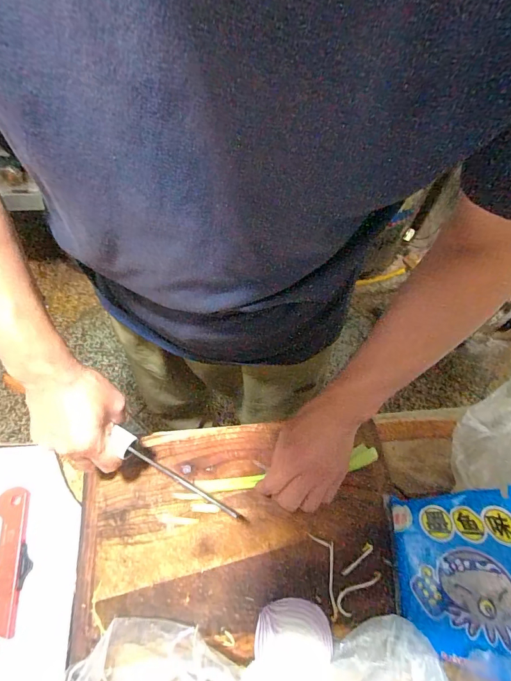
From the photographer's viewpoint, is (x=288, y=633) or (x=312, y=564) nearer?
(x=288, y=633)

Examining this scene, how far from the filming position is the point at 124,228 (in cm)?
27.5

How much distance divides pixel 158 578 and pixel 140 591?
2.3 centimetres

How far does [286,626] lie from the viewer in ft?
1.245

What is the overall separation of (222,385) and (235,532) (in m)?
0.223

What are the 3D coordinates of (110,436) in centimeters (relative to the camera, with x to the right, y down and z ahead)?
(-15.8, 10.4, 40.3)

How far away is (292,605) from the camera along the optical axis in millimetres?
391

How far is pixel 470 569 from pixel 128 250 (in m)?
0.447

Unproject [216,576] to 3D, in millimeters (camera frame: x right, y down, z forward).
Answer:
(-47, 280, 435)

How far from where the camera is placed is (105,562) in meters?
0.435

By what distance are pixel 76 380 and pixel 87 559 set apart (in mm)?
232

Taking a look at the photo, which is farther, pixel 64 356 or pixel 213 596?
pixel 213 596

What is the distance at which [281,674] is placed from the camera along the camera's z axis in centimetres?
35.9

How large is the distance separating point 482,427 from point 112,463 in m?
0.414

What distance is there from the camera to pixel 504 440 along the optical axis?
0.407m

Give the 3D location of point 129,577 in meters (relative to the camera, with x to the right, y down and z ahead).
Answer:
(-0.148, 0.278, 0.429)

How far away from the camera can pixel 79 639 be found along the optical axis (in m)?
0.400

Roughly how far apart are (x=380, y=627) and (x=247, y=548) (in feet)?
0.530

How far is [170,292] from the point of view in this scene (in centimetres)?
33.4

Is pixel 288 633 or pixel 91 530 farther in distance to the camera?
pixel 91 530

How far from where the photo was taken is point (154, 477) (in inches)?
19.03
